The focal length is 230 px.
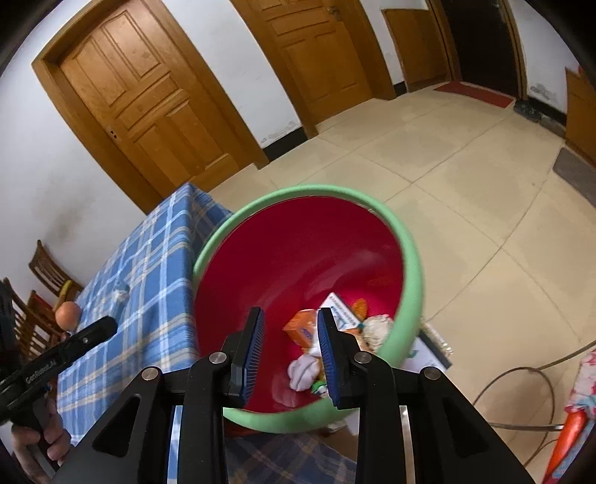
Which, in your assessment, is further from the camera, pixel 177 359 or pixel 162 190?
pixel 162 190

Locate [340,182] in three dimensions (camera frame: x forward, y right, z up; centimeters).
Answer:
(112.7, 24.4, 37.1)

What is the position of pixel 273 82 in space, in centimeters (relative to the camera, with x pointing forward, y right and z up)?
(123.2, -12.9, 116.0)

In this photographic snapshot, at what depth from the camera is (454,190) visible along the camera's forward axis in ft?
2.560

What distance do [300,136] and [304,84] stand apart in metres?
0.492

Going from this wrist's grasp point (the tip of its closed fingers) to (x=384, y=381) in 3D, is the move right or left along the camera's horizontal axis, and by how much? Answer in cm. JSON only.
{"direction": "right", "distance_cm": 2.9}

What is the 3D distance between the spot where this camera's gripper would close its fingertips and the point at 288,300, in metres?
0.256

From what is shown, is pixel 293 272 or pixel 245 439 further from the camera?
pixel 293 272

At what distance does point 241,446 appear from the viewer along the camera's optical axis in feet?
0.586

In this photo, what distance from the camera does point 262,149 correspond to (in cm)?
152.0

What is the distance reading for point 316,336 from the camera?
0.348 meters

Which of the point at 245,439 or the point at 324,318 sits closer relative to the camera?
the point at 324,318

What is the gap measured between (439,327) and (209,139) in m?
1.797

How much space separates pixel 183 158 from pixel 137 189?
428 mm

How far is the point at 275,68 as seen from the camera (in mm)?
1163

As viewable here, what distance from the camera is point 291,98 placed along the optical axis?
4.434 ft

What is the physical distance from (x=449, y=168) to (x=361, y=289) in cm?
93.3

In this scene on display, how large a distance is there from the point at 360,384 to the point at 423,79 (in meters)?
2.604

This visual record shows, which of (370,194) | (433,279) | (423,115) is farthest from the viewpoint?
(423,115)

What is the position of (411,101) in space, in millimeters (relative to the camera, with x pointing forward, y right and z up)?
(1431, 998, 1294)

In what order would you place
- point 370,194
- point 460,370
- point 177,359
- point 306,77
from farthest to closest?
point 306,77
point 370,194
point 460,370
point 177,359

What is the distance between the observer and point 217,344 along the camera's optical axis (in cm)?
23.9

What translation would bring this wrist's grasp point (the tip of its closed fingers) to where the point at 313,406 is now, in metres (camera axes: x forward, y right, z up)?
(-0.019, 0.011, -0.050)

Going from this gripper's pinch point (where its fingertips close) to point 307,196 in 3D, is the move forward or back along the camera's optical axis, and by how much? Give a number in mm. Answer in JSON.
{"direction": "forward", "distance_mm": 123}

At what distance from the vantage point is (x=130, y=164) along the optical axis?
1.344m

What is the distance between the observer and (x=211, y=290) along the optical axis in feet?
0.876

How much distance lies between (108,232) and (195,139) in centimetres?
99.4
